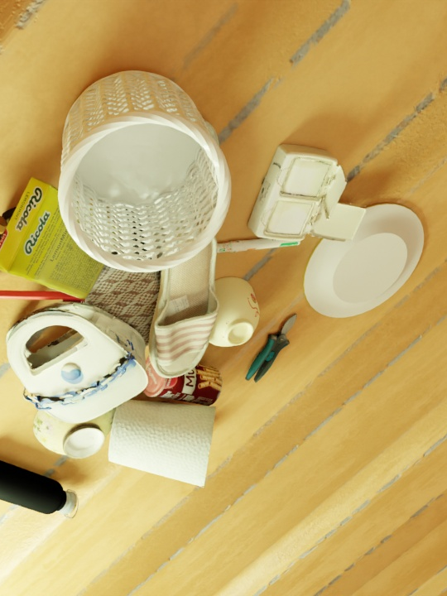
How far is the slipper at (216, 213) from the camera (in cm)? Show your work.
Edge pixels: (208, 123), (167, 269)
Physical size across the line of sight ≈ 21.6 cm
Size in pixels = √((208 - 167)² + (269 - 123)²) = 152 px
Focal length ≈ 760 px
Depth = focal length × physical size / size in pixels = 760 × 21.6 / 152 = 108.0 cm
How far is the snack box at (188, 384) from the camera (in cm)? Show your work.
Edge pixels: (148, 378), (221, 387)
Physical size across the line of sight ≈ 12.3 cm
Size in pixels = √((221 - 148)² + (387 - 378)²) = 74 px
Depth = focal length × physical size / size in pixels = 760 × 12.3 / 74 = 126.3 cm
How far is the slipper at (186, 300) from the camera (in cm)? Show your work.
Edge pixels: (210, 242), (185, 374)
Physical size across the line of sight ≈ 19.8 cm
Size in pixels = √((210 - 185)² + (374 - 242)²) = 134 px
Depth = focal length × physical size / size in pixels = 760 × 19.8 / 134 = 112.3 cm
